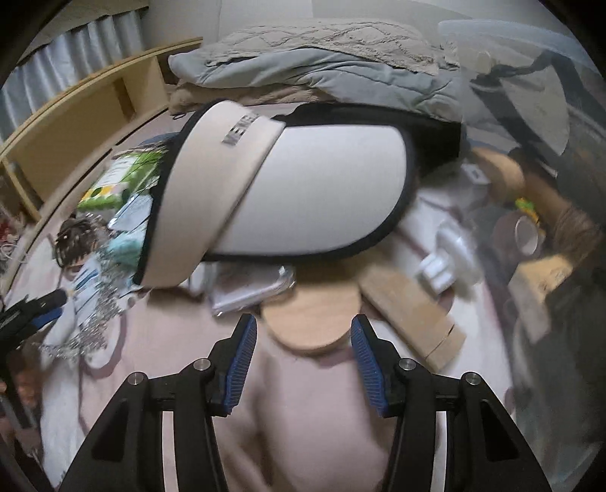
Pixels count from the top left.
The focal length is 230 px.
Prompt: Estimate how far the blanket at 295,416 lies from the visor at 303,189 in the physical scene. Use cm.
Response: 13.6 cm

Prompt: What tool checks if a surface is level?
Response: A spirit level.

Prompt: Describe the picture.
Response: A gripper with two blue-padded fingers reaches over a cluttered bed-like surface holding a pale, black-edged item, wooden pieces, packets and silvery tinsel, with folded bedding behind.

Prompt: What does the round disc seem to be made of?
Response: The round disc seems to be made of light-coloured wood.

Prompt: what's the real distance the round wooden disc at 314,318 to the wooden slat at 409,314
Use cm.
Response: 6.1 cm

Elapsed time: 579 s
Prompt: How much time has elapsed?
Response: The elapsed time is 579 seconds.

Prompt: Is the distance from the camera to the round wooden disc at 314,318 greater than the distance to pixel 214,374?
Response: yes

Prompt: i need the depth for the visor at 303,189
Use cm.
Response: 13.4 cm

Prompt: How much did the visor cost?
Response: I can't tell from the photo what it cost.

